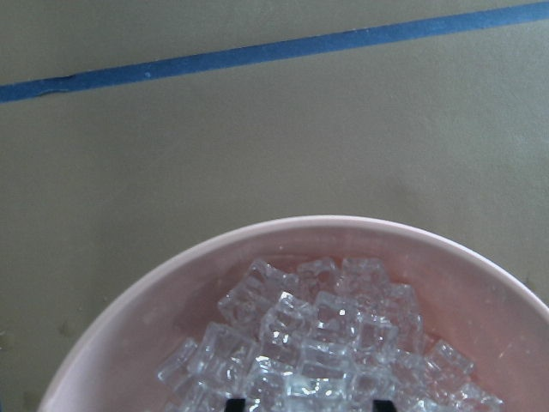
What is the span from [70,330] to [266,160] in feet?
0.487

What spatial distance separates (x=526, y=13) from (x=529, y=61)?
0.029 metres

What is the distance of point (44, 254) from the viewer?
0.226m

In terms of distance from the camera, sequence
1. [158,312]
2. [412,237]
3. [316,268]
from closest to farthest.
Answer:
[412,237]
[158,312]
[316,268]

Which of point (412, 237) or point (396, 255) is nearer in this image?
point (412, 237)

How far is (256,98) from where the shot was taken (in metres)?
0.230

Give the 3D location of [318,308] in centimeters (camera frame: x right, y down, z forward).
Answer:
(2.0, 4.8, 18.3)

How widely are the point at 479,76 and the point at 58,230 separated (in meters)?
0.260

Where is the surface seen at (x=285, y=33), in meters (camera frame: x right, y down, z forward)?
(0.006, -0.099, 0.231)

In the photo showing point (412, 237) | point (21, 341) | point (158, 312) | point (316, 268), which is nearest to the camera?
point (412, 237)

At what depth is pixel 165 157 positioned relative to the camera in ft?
0.749

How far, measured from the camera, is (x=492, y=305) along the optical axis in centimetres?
14.9

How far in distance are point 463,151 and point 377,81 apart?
65mm

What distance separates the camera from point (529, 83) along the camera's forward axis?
0.765ft

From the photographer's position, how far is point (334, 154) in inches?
9.06

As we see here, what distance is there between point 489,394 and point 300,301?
3.84 inches

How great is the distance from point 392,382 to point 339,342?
2.9 cm

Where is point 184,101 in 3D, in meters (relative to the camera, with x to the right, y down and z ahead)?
(-0.052, -0.059, 0.229)

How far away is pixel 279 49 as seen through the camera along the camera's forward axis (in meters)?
0.230

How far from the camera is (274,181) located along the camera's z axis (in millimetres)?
229

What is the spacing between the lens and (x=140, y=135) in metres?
0.228

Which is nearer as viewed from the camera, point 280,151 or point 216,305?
point 216,305

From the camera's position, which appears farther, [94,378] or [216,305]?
[216,305]
